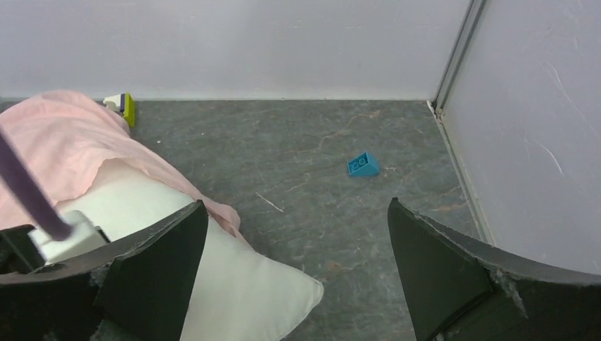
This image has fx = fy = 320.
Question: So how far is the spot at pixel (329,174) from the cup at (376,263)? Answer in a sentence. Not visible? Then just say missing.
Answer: missing

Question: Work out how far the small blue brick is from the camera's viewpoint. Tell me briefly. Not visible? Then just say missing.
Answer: Roughly 0.636 m.

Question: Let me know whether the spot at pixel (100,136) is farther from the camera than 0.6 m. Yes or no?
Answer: no

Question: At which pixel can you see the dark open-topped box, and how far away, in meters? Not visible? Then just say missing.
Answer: missing

